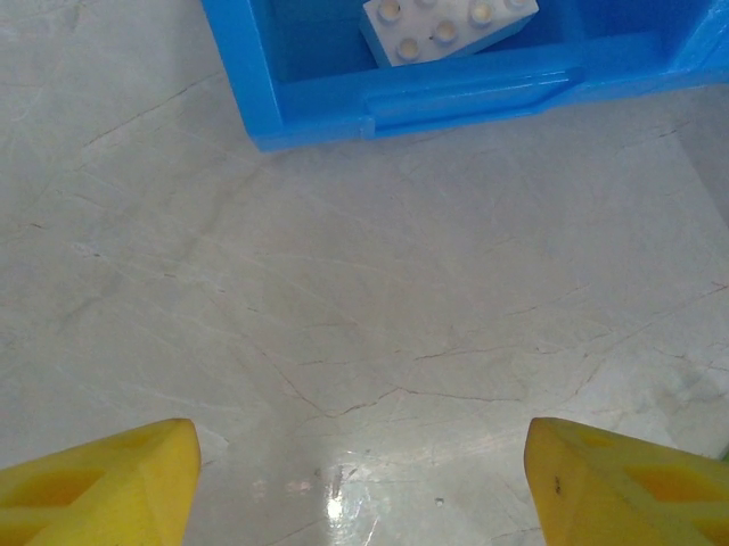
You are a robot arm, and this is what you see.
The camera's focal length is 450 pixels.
In camera coordinates, the cream brick at column 443, row 29 has a depth of 17.2 centimeters.
In camera coordinates, the surface at column 539, row 329 has a depth of 21.1 centimeters.
In camera coordinates, the table at column 341, row 284 has a depth of 20.3 centimeters.
